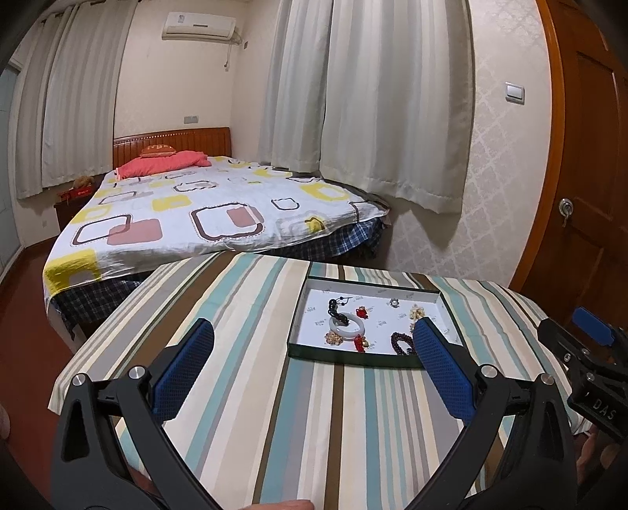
Input: How far is the point at (299, 458) from me, looking through this camera? Use mm. Roughly is fine. Spell it out.
Output: Two hundred nineteen millimetres
Input: Estimate depth: the point at (256, 452). Use mm. Roughly is fine. Spell it out.
Output: Two hundred twenty millimetres
Input: From the camera, how far is the point at (130, 238)? Use mm. Roughly is fine. Spell it out.
Output: Five hundred seventy-seven millimetres
